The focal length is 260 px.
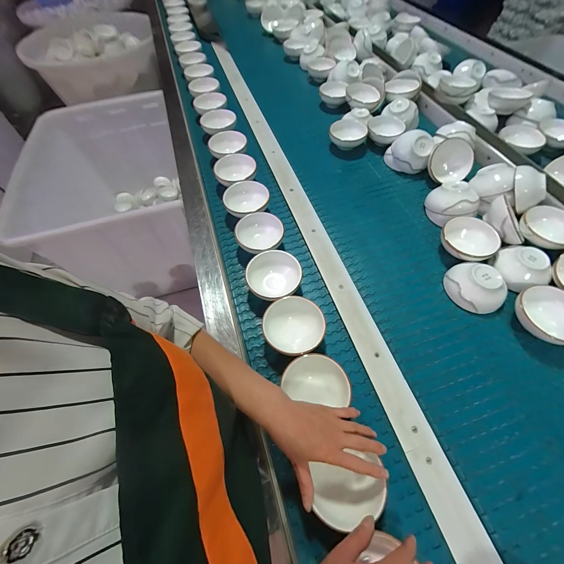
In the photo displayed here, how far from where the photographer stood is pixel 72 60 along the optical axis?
149.2cm

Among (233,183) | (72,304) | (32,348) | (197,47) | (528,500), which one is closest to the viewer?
(32,348)

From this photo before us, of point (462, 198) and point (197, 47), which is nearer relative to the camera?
point (462, 198)

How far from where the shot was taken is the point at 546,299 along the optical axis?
1.542 feet

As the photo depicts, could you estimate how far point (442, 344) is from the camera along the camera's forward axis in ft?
1.566

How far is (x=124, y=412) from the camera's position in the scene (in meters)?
0.180

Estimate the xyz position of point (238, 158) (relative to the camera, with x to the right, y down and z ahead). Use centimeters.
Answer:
(-11.7, -33.1, 69.6)

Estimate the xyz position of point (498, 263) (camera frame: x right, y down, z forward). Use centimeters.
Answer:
(44.9, -3.9, 53.6)

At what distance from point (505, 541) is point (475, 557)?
51 mm

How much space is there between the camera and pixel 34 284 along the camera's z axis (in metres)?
0.188

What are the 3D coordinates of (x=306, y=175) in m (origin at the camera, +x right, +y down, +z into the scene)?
(0.070, -0.300, 0.733)

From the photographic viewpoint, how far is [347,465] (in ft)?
1.072

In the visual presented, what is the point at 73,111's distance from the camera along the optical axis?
1365 mm

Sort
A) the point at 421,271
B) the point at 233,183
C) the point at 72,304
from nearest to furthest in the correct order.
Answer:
the point at 72,304 < the point at 421,271 < the point at 233,183

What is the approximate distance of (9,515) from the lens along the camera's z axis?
0.407 feet

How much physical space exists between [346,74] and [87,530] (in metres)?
1.187

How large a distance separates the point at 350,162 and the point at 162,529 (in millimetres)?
822

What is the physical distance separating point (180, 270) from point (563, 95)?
5.310ft

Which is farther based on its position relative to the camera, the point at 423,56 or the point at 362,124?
the point at 423,56

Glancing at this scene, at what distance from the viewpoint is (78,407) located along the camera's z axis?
0.548 ft

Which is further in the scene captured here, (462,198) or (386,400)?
(462,198)

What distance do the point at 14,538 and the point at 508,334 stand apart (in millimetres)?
648

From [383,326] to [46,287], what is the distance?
0.487m
